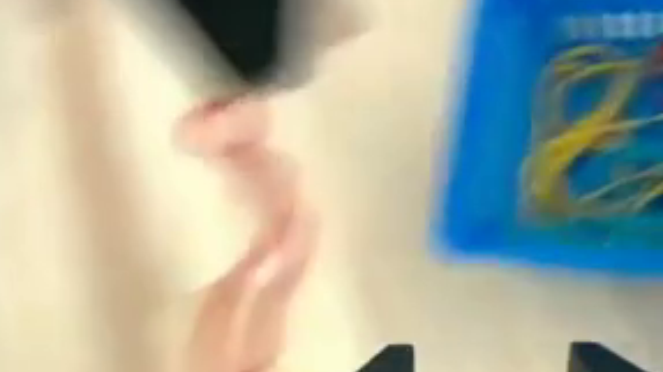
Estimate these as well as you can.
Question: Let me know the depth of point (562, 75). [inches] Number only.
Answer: 10.8

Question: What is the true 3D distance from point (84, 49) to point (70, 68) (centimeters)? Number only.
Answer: 1.2

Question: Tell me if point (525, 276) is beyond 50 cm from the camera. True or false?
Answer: False

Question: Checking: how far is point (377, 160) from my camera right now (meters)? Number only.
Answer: 0.307

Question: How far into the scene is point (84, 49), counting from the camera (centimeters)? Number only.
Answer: 41.1

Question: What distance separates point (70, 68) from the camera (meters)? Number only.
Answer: 0.410

